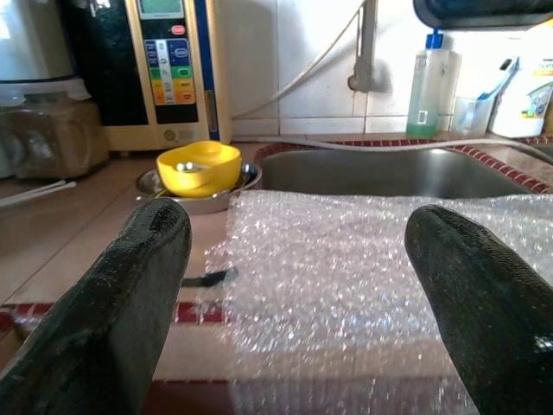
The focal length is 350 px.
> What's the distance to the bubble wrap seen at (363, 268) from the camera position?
approximately 11 in
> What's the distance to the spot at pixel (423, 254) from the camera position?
approximately 4 in
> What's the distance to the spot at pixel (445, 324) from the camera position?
approximately 3 in
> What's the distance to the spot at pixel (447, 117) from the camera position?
approximately 31 in
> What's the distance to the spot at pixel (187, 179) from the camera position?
approximately 16 in
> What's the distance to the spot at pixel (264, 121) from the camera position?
approximately 30 in
